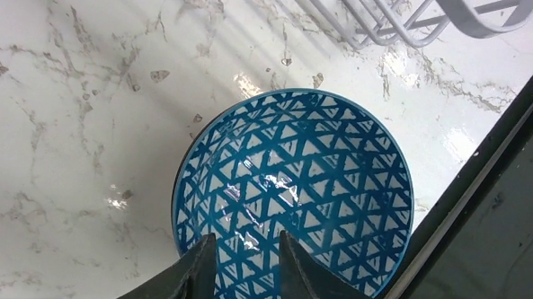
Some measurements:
fingertips to the blue bowl near (300, 162) ... 6.9 cm.
